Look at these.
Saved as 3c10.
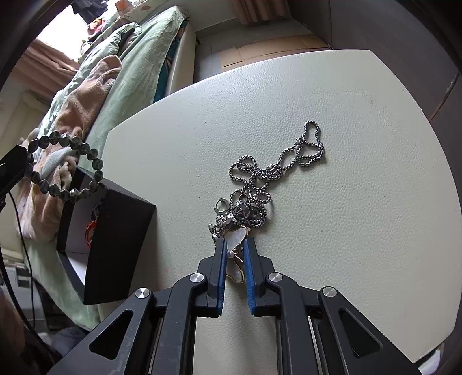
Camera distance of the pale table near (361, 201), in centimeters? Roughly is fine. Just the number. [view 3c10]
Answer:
11
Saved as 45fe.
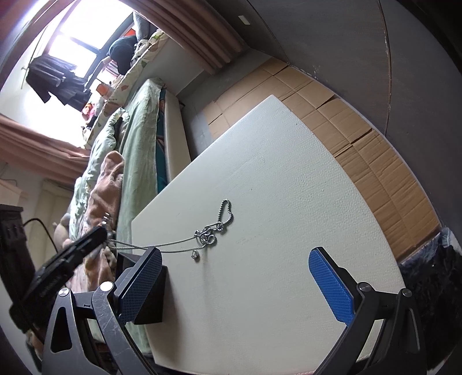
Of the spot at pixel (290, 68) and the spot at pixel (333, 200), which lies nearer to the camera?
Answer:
spot at pixel (333, 200)
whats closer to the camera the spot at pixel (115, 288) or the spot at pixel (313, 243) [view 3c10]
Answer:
spot at pixel (313, 243)
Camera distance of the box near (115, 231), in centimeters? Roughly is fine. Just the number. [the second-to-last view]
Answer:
12
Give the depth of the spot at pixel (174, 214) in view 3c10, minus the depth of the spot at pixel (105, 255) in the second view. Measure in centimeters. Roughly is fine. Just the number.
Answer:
-25
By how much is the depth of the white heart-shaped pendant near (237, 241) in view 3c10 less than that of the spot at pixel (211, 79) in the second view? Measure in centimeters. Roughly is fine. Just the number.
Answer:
122
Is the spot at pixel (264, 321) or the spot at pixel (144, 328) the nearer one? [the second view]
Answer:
spot at pixel (264, 321)
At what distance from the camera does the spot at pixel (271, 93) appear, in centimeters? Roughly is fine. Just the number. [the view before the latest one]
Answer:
15
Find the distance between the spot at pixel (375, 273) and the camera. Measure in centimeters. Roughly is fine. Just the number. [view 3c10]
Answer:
9
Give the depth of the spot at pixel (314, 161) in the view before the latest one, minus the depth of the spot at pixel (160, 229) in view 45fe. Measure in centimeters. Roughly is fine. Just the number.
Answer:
-20
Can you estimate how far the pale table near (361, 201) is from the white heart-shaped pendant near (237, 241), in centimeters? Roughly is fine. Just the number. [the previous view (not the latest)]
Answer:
10
